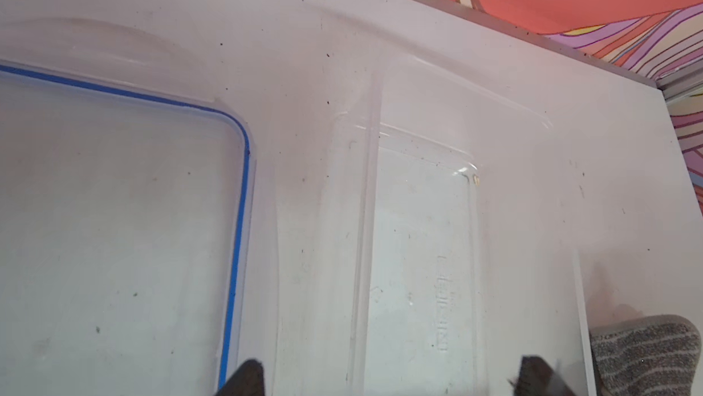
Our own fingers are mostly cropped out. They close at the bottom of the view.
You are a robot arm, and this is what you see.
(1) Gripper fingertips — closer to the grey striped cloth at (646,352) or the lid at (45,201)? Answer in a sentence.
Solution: That would be the lid.
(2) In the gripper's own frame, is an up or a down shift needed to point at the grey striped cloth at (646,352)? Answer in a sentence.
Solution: You'd move down.
